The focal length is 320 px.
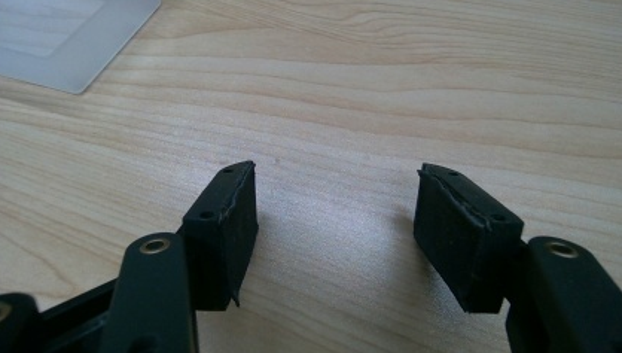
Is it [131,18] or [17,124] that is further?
[131,18]

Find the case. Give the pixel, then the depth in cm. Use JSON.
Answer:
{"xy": [66, 36], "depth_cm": 15.3}

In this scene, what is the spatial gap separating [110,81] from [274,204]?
9.5cm

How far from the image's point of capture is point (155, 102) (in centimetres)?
13.5

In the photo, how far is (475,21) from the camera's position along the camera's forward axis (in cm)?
16.3

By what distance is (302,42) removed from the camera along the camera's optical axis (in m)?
0.153

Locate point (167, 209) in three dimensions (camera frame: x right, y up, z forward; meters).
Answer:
(-0.050, -0.011, 0.111)

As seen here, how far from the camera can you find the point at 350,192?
0.115m

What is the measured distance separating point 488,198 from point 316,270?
0.054m

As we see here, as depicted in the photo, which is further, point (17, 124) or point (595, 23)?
point (595, 23)

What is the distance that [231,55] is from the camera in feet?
0.486

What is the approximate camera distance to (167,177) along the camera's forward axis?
4.62 inches

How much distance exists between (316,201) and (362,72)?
6.7cm

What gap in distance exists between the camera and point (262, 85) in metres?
0.140

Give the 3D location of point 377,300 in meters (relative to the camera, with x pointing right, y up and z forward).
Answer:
(0.020, -0.037, 0.097)

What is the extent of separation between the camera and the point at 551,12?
0.167 meters

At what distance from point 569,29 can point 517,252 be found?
0.155 m

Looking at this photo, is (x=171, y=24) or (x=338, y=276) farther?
(x=171, y=24)
